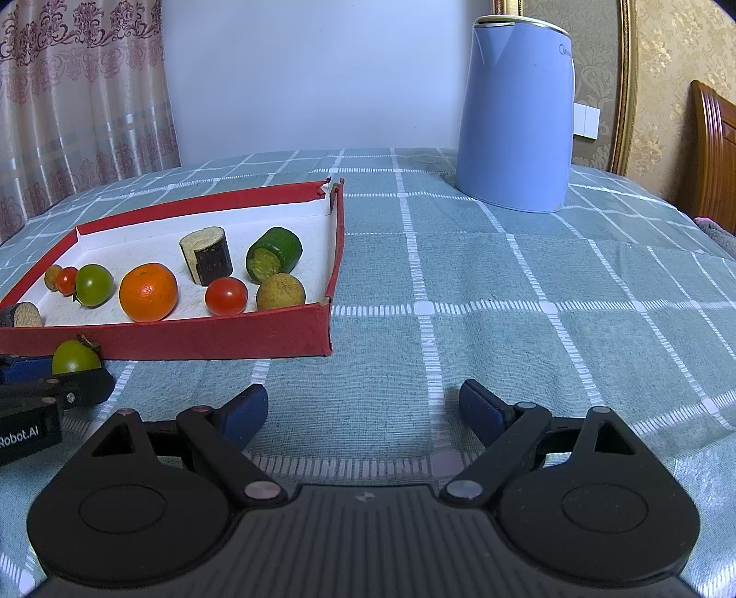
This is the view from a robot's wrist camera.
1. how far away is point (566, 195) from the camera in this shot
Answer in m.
About 0.400 m from the camera.
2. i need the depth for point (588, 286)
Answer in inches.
That's 8.9 in.
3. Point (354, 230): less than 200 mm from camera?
no
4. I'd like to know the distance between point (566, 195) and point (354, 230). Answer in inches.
I get 12.5 in.
